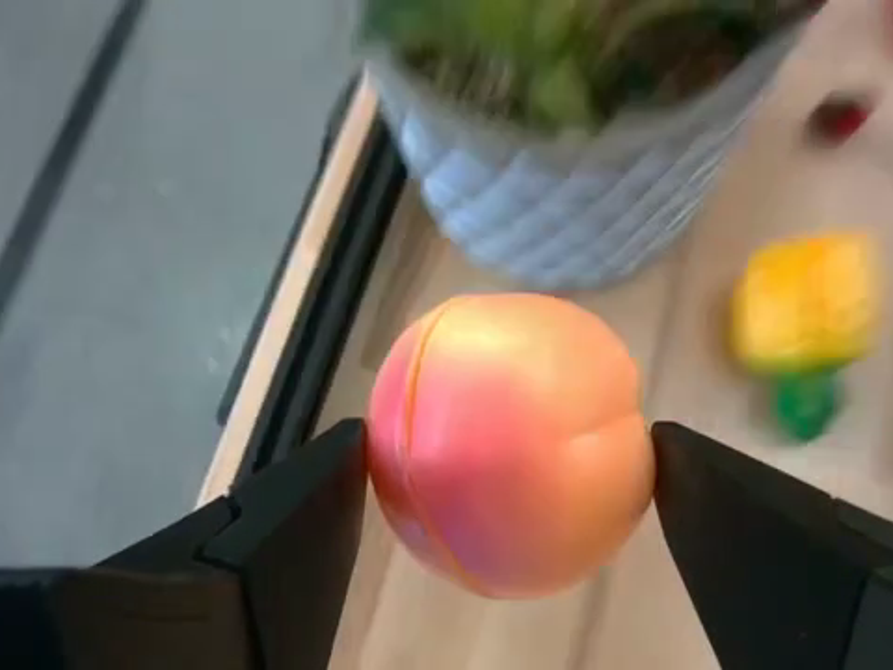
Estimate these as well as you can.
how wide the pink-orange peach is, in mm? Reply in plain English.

About 46 millimeters.

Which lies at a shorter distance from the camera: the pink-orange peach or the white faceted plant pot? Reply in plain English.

Going with the pink-orange peach.

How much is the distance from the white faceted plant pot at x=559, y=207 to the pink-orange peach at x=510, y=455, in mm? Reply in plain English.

Just about 109 millimeters.

